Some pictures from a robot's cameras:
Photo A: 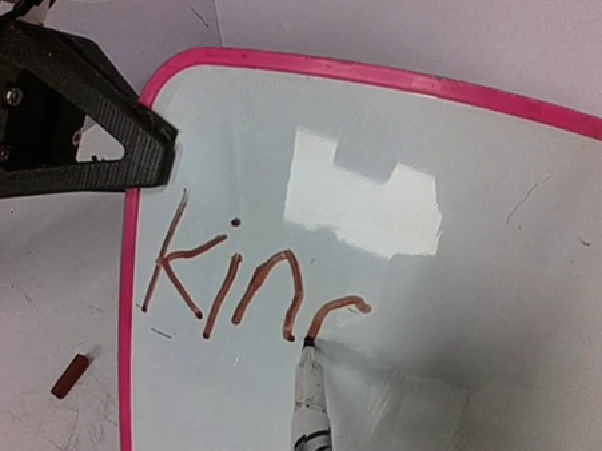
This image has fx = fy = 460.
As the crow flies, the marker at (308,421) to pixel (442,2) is 53cm.
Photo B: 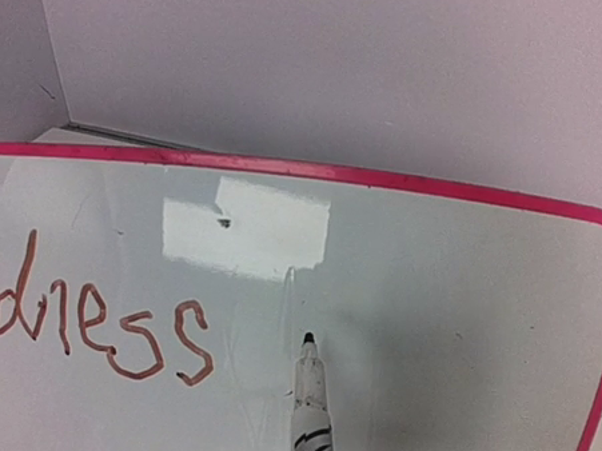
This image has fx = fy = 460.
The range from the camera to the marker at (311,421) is 10cm.
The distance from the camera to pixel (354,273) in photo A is 13cm.
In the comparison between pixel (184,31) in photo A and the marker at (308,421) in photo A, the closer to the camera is the marker at (308,421) in photo A.
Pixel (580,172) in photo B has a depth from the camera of 47cm.
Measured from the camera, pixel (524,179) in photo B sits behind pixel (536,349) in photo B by 36cm.
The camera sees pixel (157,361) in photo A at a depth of 16cm.
